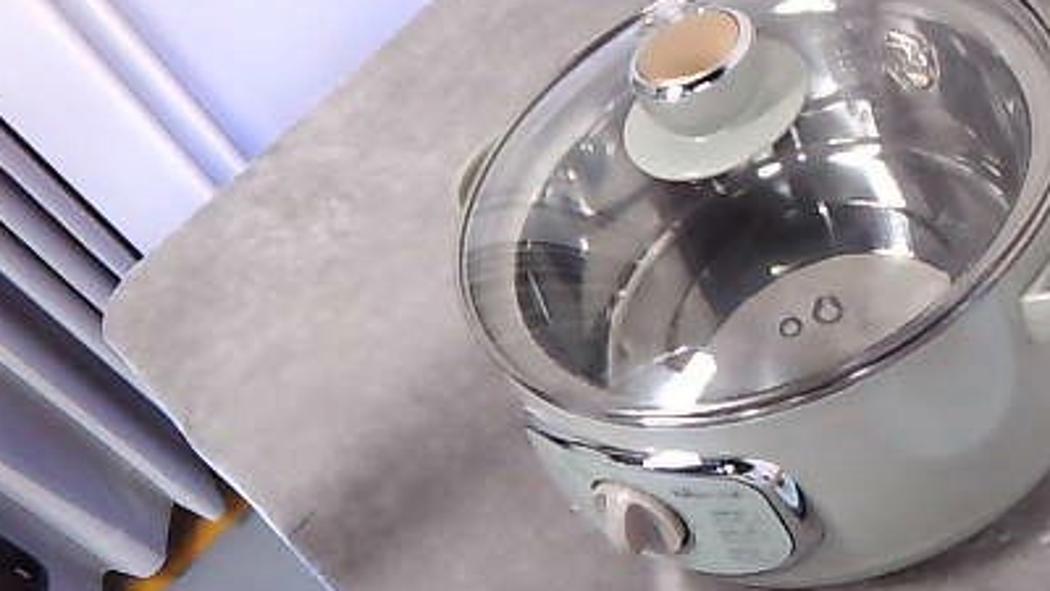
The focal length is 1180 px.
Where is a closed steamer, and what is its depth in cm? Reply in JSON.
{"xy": [956, 411], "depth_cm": 39.3}
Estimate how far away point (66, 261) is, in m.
1.445
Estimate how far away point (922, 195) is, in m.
0.523
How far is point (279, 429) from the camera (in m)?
0.679
